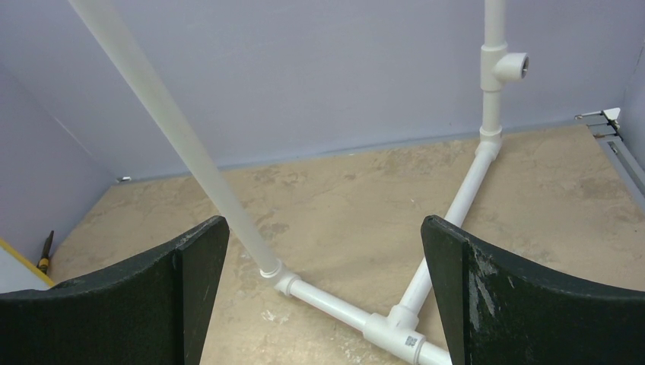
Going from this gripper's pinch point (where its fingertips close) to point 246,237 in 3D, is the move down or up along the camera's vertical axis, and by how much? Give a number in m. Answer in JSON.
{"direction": "down", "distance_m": 0.037}

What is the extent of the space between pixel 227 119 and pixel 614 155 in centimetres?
70.3

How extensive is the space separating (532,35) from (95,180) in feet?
3.450

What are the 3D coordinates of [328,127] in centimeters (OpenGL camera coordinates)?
(-0.1, 12.4, -68.9)

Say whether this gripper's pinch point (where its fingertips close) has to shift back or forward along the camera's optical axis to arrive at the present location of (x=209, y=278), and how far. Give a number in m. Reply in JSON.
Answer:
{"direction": "back", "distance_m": 0.019}

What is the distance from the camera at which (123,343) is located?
7.7cm

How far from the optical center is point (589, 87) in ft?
1.774

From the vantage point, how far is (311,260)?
20.34 inches

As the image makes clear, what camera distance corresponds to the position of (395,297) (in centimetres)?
43.2

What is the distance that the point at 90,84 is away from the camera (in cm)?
72.1

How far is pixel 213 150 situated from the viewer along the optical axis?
31.37 inches

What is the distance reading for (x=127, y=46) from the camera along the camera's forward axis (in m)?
0.261

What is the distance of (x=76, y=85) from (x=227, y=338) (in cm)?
66.5

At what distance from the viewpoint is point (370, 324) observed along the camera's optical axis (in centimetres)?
38.6

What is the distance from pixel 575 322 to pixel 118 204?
95.8 cm

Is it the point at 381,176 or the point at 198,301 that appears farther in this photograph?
the point at 381,176

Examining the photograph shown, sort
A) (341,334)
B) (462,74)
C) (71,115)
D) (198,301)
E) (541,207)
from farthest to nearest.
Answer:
(71,115), (462,74), (541,207), (341,334), (198,301)

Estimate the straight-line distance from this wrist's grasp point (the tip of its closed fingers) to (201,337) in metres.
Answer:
0.060

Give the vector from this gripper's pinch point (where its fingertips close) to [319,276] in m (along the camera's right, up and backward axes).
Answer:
(-0.013, -0.106, -0.343)

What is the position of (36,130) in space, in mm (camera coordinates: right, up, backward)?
(-693, 135, -774)

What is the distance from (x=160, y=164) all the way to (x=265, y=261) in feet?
1.887

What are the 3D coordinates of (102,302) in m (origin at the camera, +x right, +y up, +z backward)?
(-0.049, -0.025, -0.070)

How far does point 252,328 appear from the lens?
463 millimetres

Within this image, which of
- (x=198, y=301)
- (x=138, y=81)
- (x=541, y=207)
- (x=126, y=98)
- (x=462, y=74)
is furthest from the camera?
(x=126, y=98)

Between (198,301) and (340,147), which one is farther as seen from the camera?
(340,147)

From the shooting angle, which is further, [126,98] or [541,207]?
[126,98]

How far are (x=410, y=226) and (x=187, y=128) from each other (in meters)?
0.343
